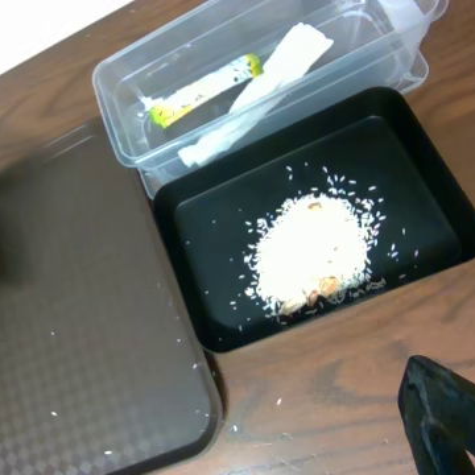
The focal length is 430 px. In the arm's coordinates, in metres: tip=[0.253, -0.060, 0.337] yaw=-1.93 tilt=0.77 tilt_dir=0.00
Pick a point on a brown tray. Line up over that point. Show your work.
Brown tray: at (103, 396)
Going straight down, the gripper lands at: (300, 368)
Gap right in the picture ≈ -0.210 m
Gap up in the picture ≈ -0.031 m
Picture right, in the arm's axes = (cos(yaw), sin(yaw)) = (cos(-1.93), sin(-1.93)) = (-0.352, -0.936)
Picture up, in the arm's axes = (-sin(yaw), cos(yaw)) = (0.936, -0.352)
Move = gap right × picture right + gap up × picture up = -0.210 × (-0.352, -0.936) + (-0.031) × (0.936, -0.352) = (0.045, 0.207) m
Target = tip + move = (0.253, -0.060) + (0.045, 0.207) = (0.298, 0.147) m
Length of the move = √(0.045² + 0.207²) = 0.212 m
Lined up before the move (within 0.02 m)? 0.212 ≥ 0.02, so no
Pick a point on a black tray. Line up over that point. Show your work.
Black tray: at (362, 139)
Going straight down, the gripper lands at: (300, 368)
Gap right in the picture ≈ 0.078 m
Gap up in the picture ≈ 0.230 m
Picture right, in the arm's axes = (cos(yaw), sin(yaw)) = (cos(-1.93), sin(-1.93)) = (-0.352, -0.936)
Picture up, in the arm's axes = (-sin(yaw), cos(yaw)) = (0.936, -0.352)
Move = gap right × picture right + gap up × picture up = 0.078 × (-0.352, -0.936) + 0.230 × (0.936, -0.352) = (0.188, -0.154) m
Target = tip + move = (0.253, -0.060) + (0.188, -0.154) = (0.441, -0.214) m
Length of the move = √(0.188² + (-0.154)²) = 0.243 m
Lined up before the move (within 0.02 m)? 0.243 ≥ 0.02, so no
